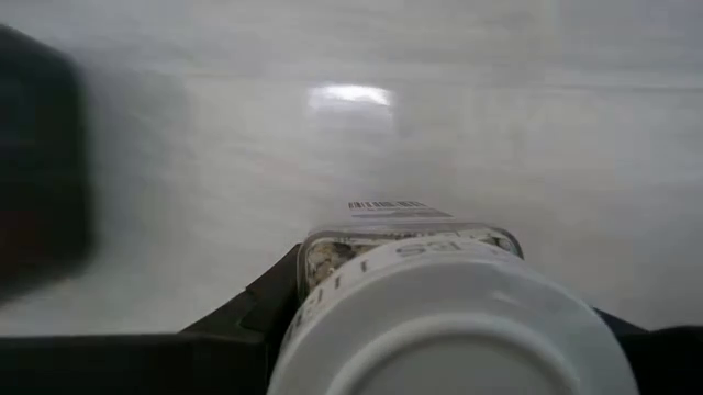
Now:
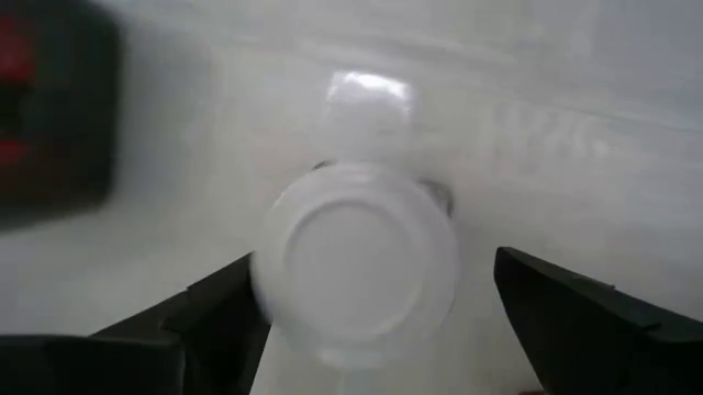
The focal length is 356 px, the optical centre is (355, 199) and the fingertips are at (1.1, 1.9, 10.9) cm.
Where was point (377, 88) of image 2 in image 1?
[359, 98]
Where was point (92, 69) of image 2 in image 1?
[54, 121]
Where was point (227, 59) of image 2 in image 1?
[202, 93]
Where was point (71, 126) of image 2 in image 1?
[36, 187]
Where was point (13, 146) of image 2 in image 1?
out of view
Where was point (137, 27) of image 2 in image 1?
[100, 71]
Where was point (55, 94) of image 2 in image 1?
[12, 154]
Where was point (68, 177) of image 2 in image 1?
[39, 245]
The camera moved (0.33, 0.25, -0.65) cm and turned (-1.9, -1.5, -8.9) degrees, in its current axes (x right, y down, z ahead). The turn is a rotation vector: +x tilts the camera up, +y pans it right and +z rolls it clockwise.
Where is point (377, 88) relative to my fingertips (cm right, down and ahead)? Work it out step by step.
Match in image 1: (359, 98)
Lens distortion: small
Corrected for the turn = (359, 98) rotated by (1.9, 1.5, 8.9) degrees = (385, 88)
Parallax in x = 385 − 377 = 8 px, too small to triangulate
Estimated depth ≈ 17.8 cm
Right of the camera = (x − centre x) × depth / focal length = (377 − 355) × 17.8 / 356 = 1.1 cm
Down from the camera = (y − centre y) × depth / focal length = (88 − 199) × 17.8 / 356 = -5.6 cm
Offset = (right, down, depth) − fingertips = (1.1, -5.6, 17.8) − (1.1, 1.9, 10.9) = (0.0, -7.5, 6.9) cm
If I closed now, would that point be between the fingertips? no
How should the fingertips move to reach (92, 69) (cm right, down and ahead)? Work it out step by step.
Match in image 1: (54, 121)
Lens distortion: small
Corrected for the turn = (54, 121) rotated by (1.9, 1.5, 8.9) degrees = (83, 66)
Parallax in x = 83 − 92 = -9 px, too small to triangulate
Estimated depth ≈ 18.5 cm
Right of the camera ≈ -13.9 cm
Down from the camera ≈ -6.9 cm
Offset = (right, down, depth) − fingertips = (-13.9, -6.9, 18.5) − (1.1, 1.9, 10.9) = (-15.0, -8.8, 7.6) cm
If I closed now, would that point be between the fingertips? no
